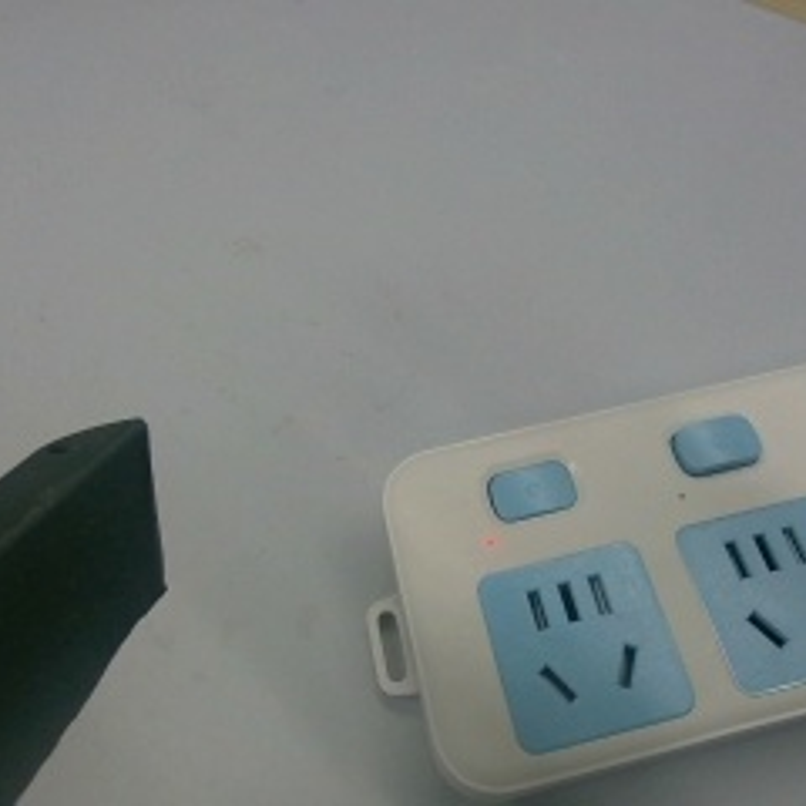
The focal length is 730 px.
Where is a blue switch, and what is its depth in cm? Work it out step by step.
Pixel: (532, 491)
Edges: (492, 500), (573, 479)
Size in pixels = sqrt((573 - 492)^2 + (500 - 479)^2) = 84 px
Physical size ≈ 1.8 cm
Distance from the camera = focal length * physical size / size in pixels = 730 * 1.8 / 84 = 15.6 cm
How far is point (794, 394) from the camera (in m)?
0.166
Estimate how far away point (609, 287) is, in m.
0.222
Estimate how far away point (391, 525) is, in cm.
15.5
